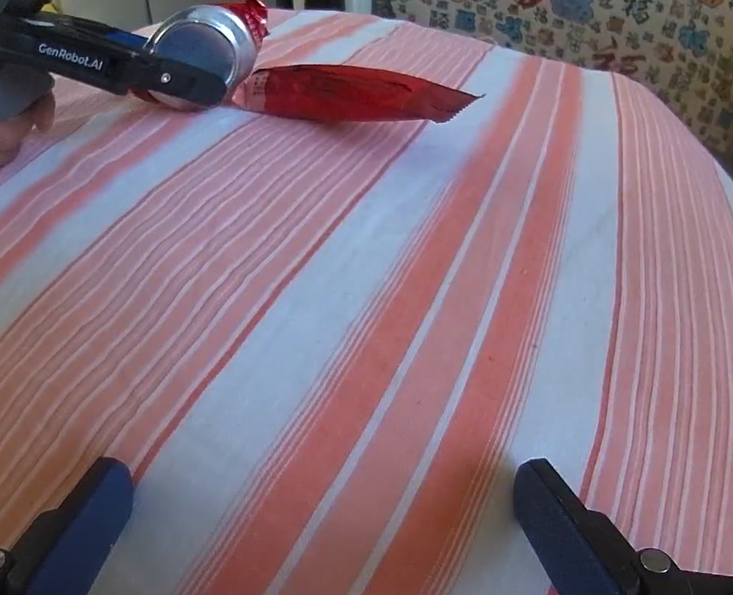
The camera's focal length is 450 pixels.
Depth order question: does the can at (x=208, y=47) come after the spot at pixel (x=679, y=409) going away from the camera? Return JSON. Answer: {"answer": true}
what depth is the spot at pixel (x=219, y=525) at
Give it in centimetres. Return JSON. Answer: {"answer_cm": 9.5}
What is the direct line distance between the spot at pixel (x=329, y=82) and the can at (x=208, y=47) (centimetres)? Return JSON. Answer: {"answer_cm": 6.4}
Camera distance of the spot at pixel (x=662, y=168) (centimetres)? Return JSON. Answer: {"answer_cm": 22.4}
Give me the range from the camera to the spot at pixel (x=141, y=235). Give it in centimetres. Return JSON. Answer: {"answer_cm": 16.1}
